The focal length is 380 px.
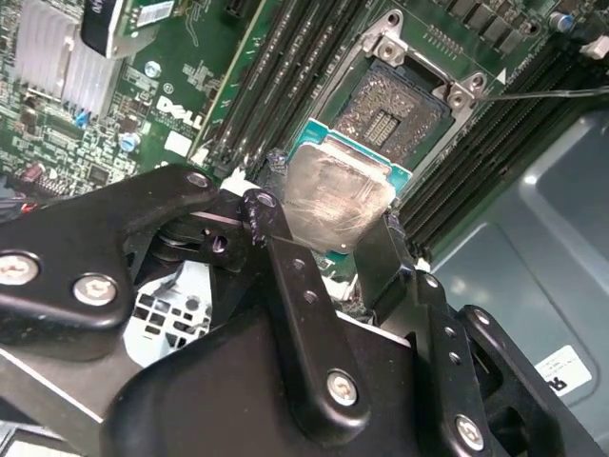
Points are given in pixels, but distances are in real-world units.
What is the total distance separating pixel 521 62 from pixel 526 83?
11 mm

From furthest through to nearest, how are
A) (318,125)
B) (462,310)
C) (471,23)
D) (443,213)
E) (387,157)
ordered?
1. (443,213)
2. (387,157)
3. (471,23)
4. (318,125)
5. (462,310)

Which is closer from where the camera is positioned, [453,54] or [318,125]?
[318,125]

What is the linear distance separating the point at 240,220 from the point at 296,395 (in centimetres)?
5.8

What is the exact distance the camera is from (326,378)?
62 mm

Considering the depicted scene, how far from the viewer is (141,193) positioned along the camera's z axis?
8.8 cm

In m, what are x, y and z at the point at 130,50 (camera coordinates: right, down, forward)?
(-0.068, -0.069, 0.148)

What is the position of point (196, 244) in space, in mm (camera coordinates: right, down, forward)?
(-30, 5, 105)

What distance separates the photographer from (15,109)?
0.209 metres

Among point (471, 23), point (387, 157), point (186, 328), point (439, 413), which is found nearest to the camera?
point (439, 413)

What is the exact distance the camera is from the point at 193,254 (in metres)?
0.103

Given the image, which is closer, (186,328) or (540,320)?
(540,320)

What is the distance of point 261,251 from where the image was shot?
92 mm

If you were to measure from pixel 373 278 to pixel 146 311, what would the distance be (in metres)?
0.215

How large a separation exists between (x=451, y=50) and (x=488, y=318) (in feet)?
0.460

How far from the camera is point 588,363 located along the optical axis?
0.504 feet

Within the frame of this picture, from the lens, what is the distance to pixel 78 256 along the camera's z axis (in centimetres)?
6.4

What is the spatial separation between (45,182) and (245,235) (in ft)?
0.647

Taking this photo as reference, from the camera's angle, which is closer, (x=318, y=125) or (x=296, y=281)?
(x=296, y=281)

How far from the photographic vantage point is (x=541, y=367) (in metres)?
0.169

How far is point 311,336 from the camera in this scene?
2.72 inches

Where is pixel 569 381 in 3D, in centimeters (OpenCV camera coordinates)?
(11.2, 6.5, 15.7)

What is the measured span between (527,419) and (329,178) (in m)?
0.093
